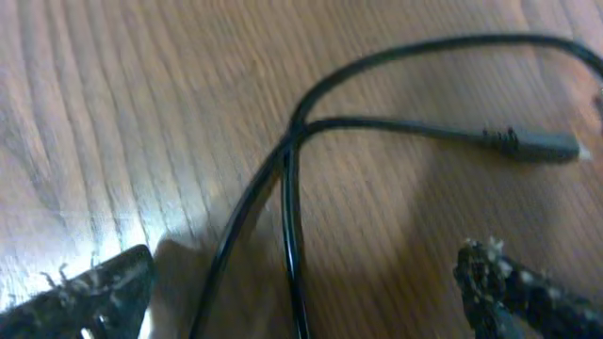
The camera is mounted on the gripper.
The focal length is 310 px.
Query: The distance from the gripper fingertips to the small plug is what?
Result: 9.8cm
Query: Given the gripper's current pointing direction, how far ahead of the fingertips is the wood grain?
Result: 4.1cm
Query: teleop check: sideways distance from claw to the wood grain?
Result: Left by 5.3cm
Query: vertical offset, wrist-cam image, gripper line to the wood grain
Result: Up by 5.2cm
